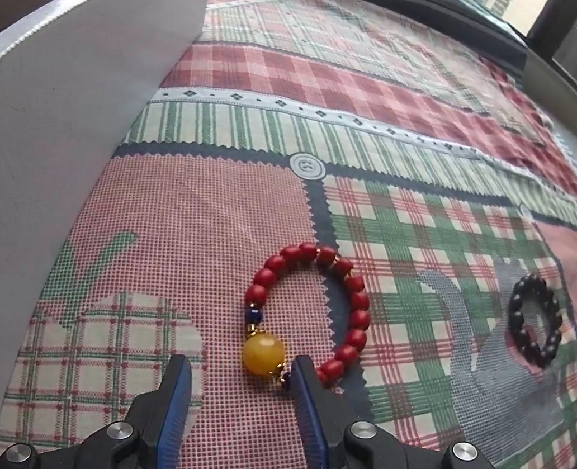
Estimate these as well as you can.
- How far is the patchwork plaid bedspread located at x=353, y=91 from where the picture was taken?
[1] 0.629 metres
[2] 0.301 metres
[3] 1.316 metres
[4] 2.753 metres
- 2
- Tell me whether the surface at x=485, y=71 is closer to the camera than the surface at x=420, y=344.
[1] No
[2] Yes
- 1
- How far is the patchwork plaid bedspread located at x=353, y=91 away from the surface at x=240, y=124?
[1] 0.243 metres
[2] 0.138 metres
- 2
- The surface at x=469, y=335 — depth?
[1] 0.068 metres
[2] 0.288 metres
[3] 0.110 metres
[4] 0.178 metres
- 4
